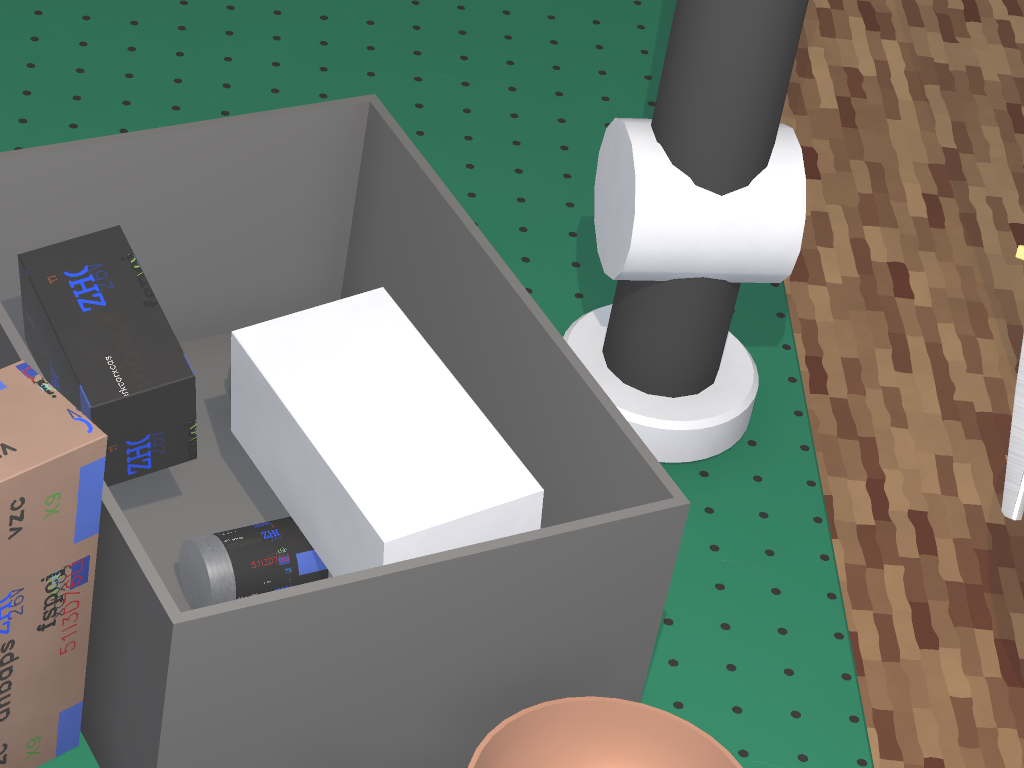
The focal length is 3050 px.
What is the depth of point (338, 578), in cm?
154.9
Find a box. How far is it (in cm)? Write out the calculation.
Location: (372, 437)
Opposite edges: (281, 502), (456, 380)
Size in pixels = √((456 − 281)² + (502 − 380)²) = 213 px
Real size ≈ 12.5 cm
Distance from the camera = focal length × real size ÷ size in pixels = 3050 × 12.5 ÷ 213 = 179.0 cm
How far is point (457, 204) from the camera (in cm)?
181.9
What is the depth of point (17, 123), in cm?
210.7
